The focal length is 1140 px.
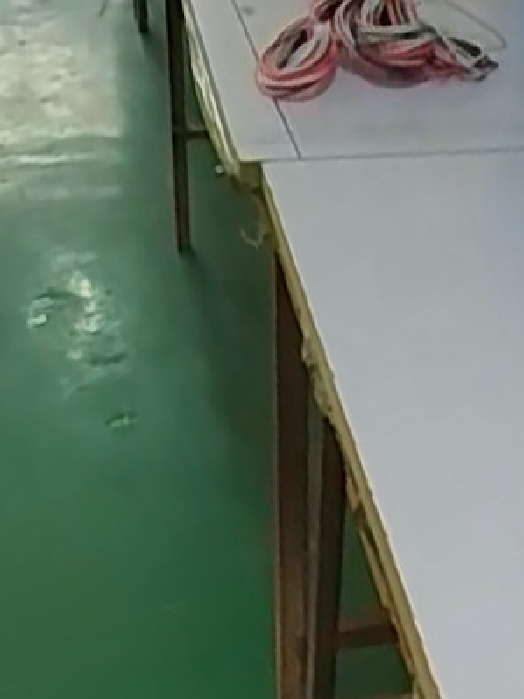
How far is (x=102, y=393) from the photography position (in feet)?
6.361

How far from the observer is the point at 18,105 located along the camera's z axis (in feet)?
9.239

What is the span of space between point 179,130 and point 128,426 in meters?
0.561

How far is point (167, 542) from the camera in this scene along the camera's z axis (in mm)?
1661

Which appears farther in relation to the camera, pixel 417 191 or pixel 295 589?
pixel 295 589

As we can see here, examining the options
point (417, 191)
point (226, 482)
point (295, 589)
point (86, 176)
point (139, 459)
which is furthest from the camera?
point (86, 176)

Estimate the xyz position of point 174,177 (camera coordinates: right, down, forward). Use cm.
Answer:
(-16.5, -32.5, 217.9)

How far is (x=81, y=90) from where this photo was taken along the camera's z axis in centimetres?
279.5

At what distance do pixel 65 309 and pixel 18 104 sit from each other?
96.3 cm

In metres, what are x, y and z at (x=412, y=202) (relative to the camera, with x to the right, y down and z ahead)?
(0.113, -0.110, 0.849)

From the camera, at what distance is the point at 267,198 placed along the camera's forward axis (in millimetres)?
791

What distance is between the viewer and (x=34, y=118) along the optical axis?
8.948 ft

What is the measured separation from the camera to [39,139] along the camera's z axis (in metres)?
2.605

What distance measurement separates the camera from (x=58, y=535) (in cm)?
174.8

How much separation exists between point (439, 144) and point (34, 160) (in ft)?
5.994

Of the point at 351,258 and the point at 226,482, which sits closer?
the point at 351,258

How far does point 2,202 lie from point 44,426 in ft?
2.506

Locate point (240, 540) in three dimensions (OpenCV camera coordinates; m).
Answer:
(-0.029, 0.266, 1.593)

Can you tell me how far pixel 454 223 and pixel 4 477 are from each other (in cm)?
111.8

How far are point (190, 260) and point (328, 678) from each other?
3.824 feet

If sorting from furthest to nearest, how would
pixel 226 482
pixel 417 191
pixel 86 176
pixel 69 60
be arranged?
1. pixel 69 60
2. pixel 86 176
3. pixel 226 482
4. pixel 417 191

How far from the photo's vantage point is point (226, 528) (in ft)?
5.258
